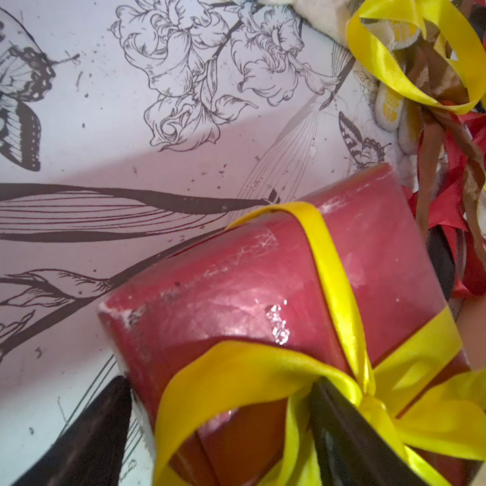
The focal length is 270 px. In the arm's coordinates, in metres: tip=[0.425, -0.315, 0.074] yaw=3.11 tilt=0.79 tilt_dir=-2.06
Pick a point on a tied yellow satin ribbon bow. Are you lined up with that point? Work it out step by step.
Tied yellow satin ribbon bow: at (244, 373)
Where the gripper would land if lowered straight down: (222, 392)
Error right in the image ≈ -0.001 m
Error up in the image ≈ 0.009 m
Image right, in the arm's axes = (cos(yaw), sin(yaw)) = (cos(3.11), sin(3.11)) = (-1.000, 0.032)
Image up, in the arm's axes = (-sin(yaw), cos(yaw)) = (-0.032, -1.000)
Move = error right · image right + error up · image up = -0.001 · (-1.000, 0.032) + 0.009 · (-0.032, -1.000) = (0.001, -0.009) m
New position = tip + move = (0.425, -0.315) + (0.001, -0.009) = (0.426, -0.324) m
Length of the move = √(0.001² + (-0.009)²) = 0.009 m
Lined up (within 0.02 m)? 0.009 < 0.02, so yes
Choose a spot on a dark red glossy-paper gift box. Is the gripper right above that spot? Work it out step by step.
Dark red glossy-paper gift box: at (239, 287)
Where the gripper would land if lowered straight down: (222, 392)
Error right in the image ≈ -0.001 m
Error up in the image ≈ 0.033 m
Image right, in the arm's axes = (cos(yaw), sin(yaw)) = (cos(3.11), sin(3.11)) = (-1.000, 0.032)
Image up, in the arm's axes = (-sin(yaw), cos(yaw)) = (-0.032, -1.000)
Move = error right · image right + error up · image up = -0.001 · (-1.000, 0.032) + 0.033 · (-0.032, -1.000) = (0.000, -0.033) m
New position = tip + move = (0.425, -0.315) + (0.000, -0.033) = (0.425, -0.348) m
Length of the move = √(0.000² + (-0.033)²) = 0.033 m
Lined up (within 0.02 m)? 0.033 ≥ 0.02, so no
